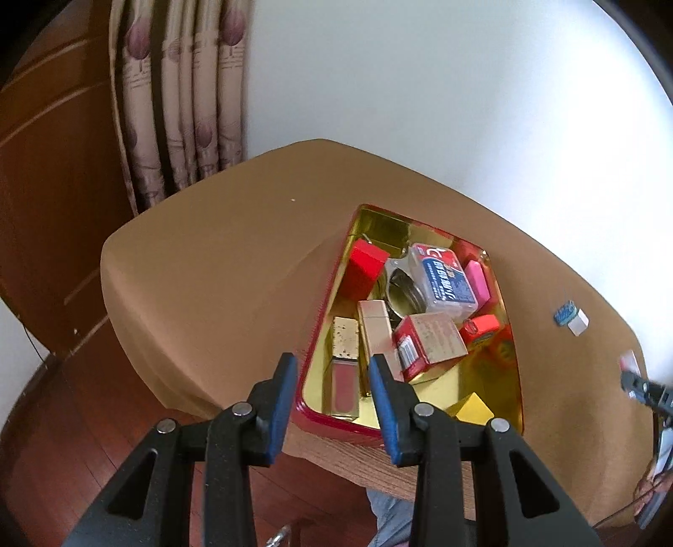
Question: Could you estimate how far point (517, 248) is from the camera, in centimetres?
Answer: 42.8 cm

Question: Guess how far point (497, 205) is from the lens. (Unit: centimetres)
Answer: 50.9 cm

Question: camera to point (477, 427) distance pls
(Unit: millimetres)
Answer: 69 mm

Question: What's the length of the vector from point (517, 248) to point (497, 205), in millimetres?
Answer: 142 mm

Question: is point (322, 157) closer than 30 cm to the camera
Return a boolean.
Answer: false

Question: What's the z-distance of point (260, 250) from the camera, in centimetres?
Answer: 29.1 cm

